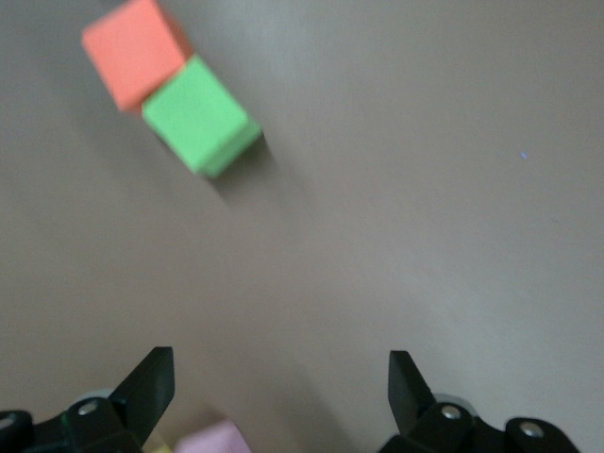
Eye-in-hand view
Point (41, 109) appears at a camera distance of 33.9 cm.
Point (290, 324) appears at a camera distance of 34.9 cm.
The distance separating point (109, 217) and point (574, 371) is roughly 45.9 cm.
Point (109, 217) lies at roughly 34.8 cm from the camera.
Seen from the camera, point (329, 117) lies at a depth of 32.2 cm.
